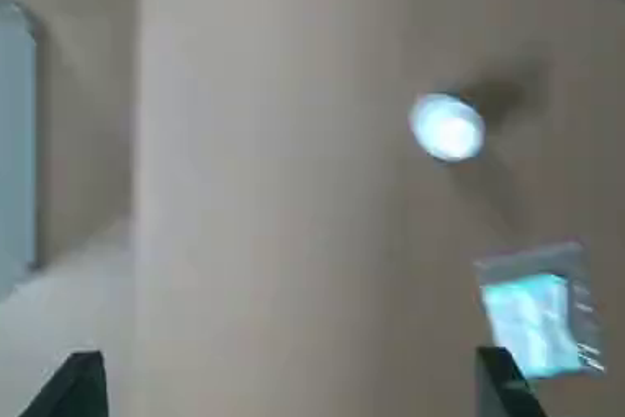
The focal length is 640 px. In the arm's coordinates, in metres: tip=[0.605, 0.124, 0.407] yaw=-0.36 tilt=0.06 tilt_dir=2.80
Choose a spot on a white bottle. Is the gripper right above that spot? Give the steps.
White bottle: pixel (447, 128)
Spot straight below the gripper: (352, 142)
Offset right in the picture ≈ 0.072 m
Offset up in the picture ≈ 0.023 m
Picture right, in the arm's axes = (cos(yaw), sin(yaw)) = (cos(-0.36), sin(-0.36)) = (0.936, -0.352)
Picture up, in the arm's axes = (-sin(yaw), cos(yaw)) = (0.352, 0.936)
Move = offset right · picture right + offset up · picture up = 0.072 · (0.936, -0.352) + 0.023 · (0.352, 0.936) = (0.075, -0.004) m
Target = tip + move = (0.605, 0.124) + (0.075, -0.004) = (0.680, 0.120) m
Length of the move = √(0.075² + (-0.004)²) = 0.075 m
Lined up (within 0.02 m)? 0.075 ≥ 0.02, so no
